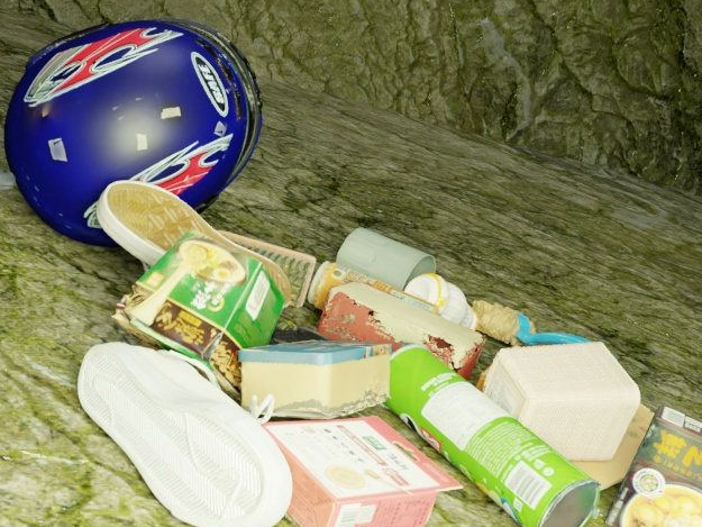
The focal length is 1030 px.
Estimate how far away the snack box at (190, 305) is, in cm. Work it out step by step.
Edges: (146, 269), (268, 343)
True size across the view ≈ 12.4 cm
Apparent size = √((268 − 146)² + (343 − 269)²) = 143 px
Depth = focal length × true size / apparent size = 1030 × 12.4 / 143 = 89.3 cm
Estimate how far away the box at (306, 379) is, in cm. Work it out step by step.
Edges: (241, 379), (389, 379)
True size across the view ≈ 12.8 cm
Apparent size = 389 − 241 = 148 px
Depth = focal length × true size / apparent size = 1030 × 12.8 / 148 = 89.1 cm
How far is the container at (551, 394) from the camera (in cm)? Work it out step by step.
Edges: (481, 389), (639, 389)
True size across the view ≈ 14.9 cm
Apparent size = 639 − 481 = 158 px
Depth = focal length × true size / apparent size = 1030 × 14.9 / 158 = 97.1 cm
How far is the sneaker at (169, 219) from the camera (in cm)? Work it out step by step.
Edges: (108, 184), (288, 303)
True size across the view ≈ 22.7 cm
Apparent size = √((288 − 108)² + (303 − 184)²) = 216 px
Depth = focal length × true size / apparent size = 1030 × 22.7 / 216 = 108.2 cm
